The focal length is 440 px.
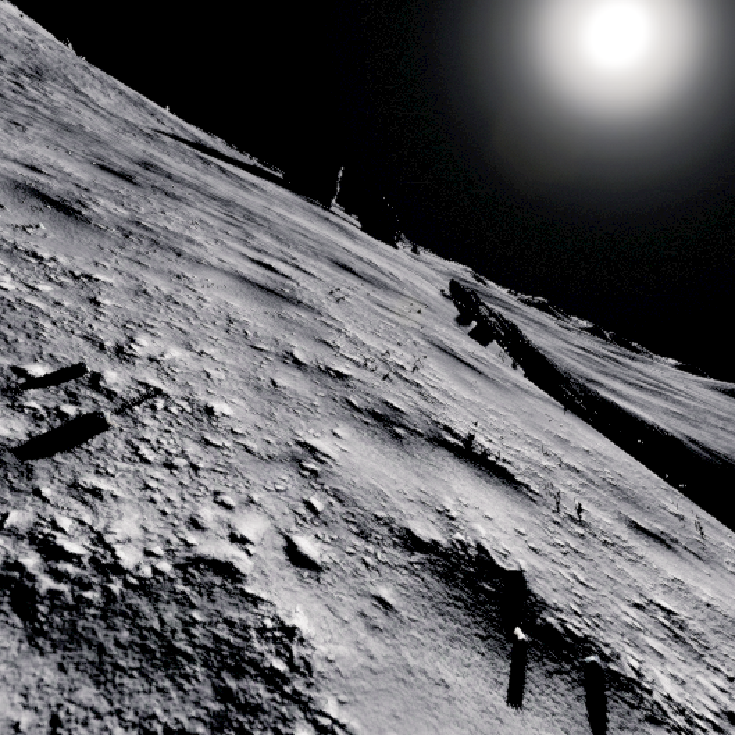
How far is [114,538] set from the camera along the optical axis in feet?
2.84

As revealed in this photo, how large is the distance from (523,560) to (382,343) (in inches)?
104

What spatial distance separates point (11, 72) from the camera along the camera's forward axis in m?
20.2

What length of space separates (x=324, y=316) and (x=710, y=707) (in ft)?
10.1

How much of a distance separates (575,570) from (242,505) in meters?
1.25

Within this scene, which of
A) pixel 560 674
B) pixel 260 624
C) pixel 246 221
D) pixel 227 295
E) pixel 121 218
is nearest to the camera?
pixel 260 624

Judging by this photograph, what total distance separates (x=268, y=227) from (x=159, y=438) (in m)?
8.90

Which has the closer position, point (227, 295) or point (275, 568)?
point (275, 568)

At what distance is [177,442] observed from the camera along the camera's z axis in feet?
4.08

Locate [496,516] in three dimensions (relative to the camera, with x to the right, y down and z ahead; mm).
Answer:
(489, 568, 1688)

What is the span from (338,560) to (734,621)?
210 centimetres

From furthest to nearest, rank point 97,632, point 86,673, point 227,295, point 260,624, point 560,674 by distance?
point 227,295 > point 560,674 > point 260,624 > point 97,632 > point 86,673

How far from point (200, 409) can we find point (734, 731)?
1.78m

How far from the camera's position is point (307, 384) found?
2091 millimetres

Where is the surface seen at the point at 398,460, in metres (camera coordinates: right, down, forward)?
(0.12, 0.37, 1.75)

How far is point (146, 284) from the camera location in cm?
244

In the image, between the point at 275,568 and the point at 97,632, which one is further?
the point at 275,568

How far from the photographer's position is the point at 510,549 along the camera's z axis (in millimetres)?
1493

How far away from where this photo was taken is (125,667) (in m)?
0.66

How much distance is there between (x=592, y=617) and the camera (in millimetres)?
1353

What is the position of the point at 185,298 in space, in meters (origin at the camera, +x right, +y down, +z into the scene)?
(-1.04, -0.39, 2.51)

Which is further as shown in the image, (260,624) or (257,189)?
(257,189)

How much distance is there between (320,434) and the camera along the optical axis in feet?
5.49
